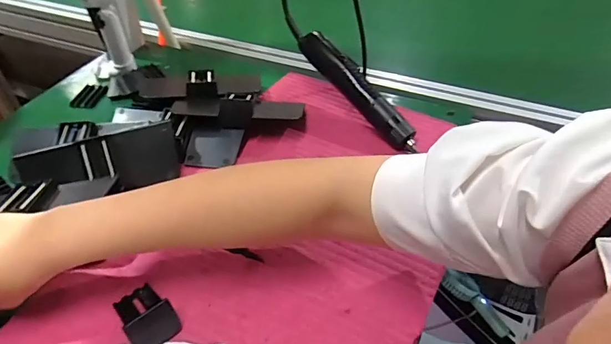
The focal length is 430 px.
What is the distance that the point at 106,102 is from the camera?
61.1 centimetres

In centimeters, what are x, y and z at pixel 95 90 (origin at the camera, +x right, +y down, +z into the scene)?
(-31.4, -12.2, 63.9)

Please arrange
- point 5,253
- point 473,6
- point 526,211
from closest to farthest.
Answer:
point 526,211
point 5,253
point 473,6

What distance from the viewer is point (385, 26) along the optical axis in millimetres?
1382

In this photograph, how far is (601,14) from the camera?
142.2 cm

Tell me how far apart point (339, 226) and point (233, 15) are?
1.33 metres

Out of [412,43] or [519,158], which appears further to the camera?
[412,43]

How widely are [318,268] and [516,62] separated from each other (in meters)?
1.45

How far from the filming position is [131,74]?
0.66m

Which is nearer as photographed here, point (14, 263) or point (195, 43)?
point (14, 263)

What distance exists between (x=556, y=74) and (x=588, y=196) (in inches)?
64.12

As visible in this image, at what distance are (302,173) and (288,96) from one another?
11.04 inches

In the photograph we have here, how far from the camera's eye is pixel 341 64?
1.777ft

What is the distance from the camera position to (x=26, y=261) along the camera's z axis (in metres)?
0.32

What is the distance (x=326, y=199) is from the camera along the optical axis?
338 mm

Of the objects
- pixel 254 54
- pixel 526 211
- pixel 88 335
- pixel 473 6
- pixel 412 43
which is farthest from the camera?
pixel 412 43

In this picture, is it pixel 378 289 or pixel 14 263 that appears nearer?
pixel 14 263

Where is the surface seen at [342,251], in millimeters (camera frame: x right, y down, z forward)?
(36, 77, 417)

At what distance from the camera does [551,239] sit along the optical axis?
24.2 cm

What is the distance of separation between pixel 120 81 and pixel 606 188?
618mm

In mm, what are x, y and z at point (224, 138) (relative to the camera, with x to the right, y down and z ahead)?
(-99, -40, 522)

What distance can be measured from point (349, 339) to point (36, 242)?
25.7 centimetres

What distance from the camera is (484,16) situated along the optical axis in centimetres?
134.6
